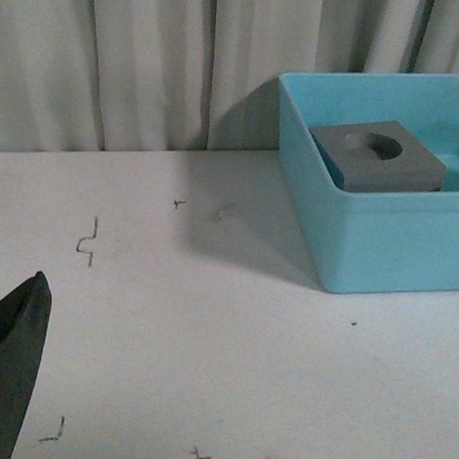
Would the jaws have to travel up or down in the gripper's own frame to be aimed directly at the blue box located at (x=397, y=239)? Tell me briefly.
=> Move down.
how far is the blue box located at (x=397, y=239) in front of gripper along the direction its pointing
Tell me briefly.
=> It's 0.229 m.
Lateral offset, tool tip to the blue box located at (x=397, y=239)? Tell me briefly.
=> Probably 0.136 m to the right.
